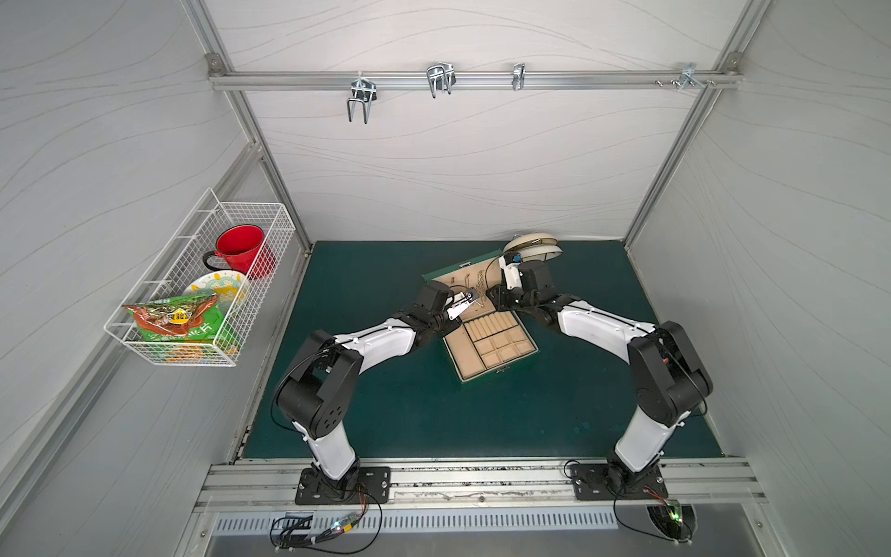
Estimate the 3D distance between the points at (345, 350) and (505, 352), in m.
0.513
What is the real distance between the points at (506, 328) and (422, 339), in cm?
33.2
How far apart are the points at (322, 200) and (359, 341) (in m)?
0.725
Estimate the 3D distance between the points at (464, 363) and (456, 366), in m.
0.033
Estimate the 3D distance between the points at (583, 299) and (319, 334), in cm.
49.3
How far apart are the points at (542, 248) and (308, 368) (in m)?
0.715
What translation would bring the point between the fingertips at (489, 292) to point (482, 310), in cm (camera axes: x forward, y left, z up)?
4.9, 1.5, -5.5
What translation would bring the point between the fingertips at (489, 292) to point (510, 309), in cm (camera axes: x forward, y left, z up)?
-8.4, -4.5, -3.7
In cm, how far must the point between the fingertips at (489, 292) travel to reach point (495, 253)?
10.9
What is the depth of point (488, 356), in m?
0.906
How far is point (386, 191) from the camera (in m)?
1.093
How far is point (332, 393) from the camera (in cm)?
47.0
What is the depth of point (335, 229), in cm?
121.9
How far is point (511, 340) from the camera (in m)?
0.930
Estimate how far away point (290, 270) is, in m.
1.187
